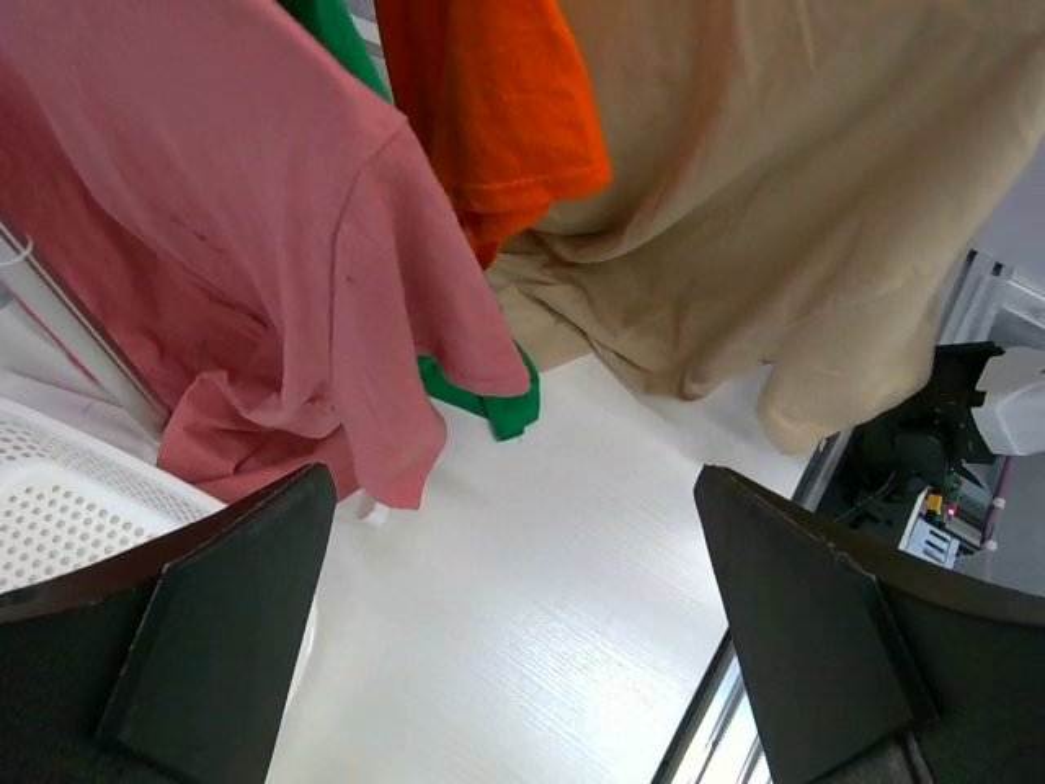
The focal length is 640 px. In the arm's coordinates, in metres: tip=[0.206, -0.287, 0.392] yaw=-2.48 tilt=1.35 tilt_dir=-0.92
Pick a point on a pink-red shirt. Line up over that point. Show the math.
Pink-red shirt: at (245, 213)
Where the gripper would land: (485, 653)
Error right in the image: about -0.123 m
Error up in the image: about 0.159 m
Image right, in the arm's axes = (cos(yaw), sin(yaw)) = (cos(-2.48), sin(-2.48)) = (-0.789, -0.614)
Image up, in the arm's axes = (-sin(yaw), cos(yaw)) = (0.614, -0.789)
Move = error right * image right + error up * image up = -0.123 * (-0.789, -0.614) + 0.159 * (0.614, -0.789) = (0.195, -0.050) m
New position = tip + move = (0.206, -0.287) + (0.195, -0.050) = (0.401, -0.337) m
Length of the move = sqrt(0.195^2 + (-0.050)^2) = 0.201 m
Lined up before moving (within 0.02 m)? 0.201 >= 0.02, so no
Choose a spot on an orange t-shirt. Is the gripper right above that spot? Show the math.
Orange t-shirt: at (487, 74)
Where the gripper would land: (485, 653)
Error right in the image: about -0.015 m
Error up in the image: about 0.248 m
Image right, in the arm's axes = (cos(yaw), sin(yaw)) = (cos(-2.48), sin(-2.48)) = (-0.789, -0.614)
Image up, in the arm's axes = (-sin(yaw), cos(yaw)) = (0.614, -0.789)
Move = error right * image right + error up * image up = -0.015 * (-0.789, -0.614) + 0.248 * (0.614, -0.789) = (0.164, -0.186) m
New position = tip + move = (0.206, -0.287) + (0.164, -0.186) = (0.370, -0.473) m
Length of the move = sqrt(0.164^2 + (-0.186)^2) = 0.248 m
Lined up (within 0.02 m)? 0.248 >= 0.02, so no
